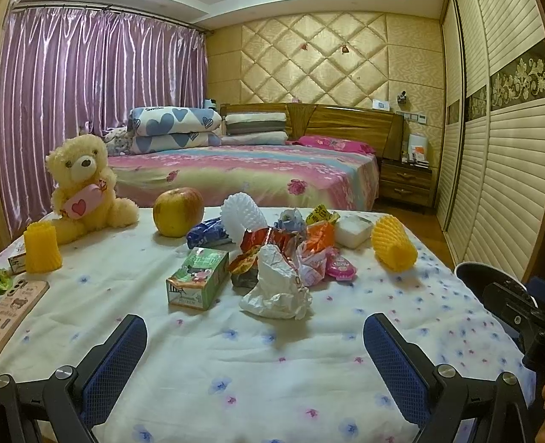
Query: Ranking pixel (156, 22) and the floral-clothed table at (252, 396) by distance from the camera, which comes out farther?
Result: pixel (156, 22)
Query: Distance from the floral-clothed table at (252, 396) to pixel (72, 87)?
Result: 2.45 m
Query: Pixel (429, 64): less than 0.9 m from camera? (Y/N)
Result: N
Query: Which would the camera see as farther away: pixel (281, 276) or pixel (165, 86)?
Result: pixel (165, 86)
